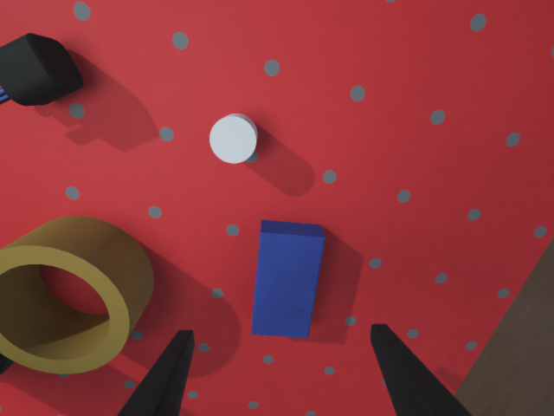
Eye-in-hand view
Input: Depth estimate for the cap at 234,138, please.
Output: 18.7 centimetres
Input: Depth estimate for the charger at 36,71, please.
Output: 16.7 centimetres
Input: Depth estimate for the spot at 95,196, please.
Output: 22.6 centimetres
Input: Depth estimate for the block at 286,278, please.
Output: 22.5 centimetres
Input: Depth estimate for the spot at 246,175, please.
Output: 22.4 centimetres
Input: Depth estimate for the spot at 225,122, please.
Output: 18.4 centimetres
